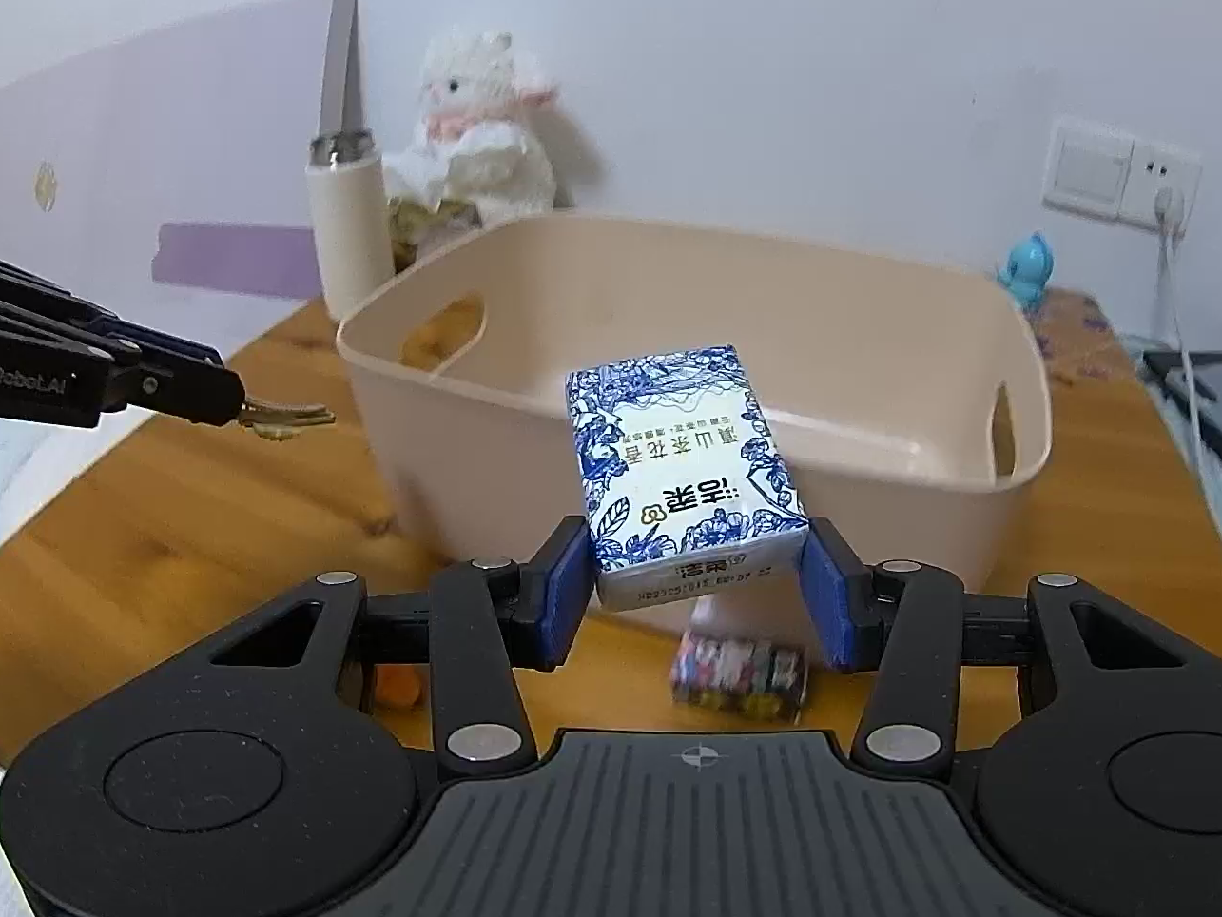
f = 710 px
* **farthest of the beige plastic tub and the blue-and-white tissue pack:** the beige plastic tub
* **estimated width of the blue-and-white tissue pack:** 1.6 inches
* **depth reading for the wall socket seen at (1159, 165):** 23.5 inches
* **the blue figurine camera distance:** 23.8 inches
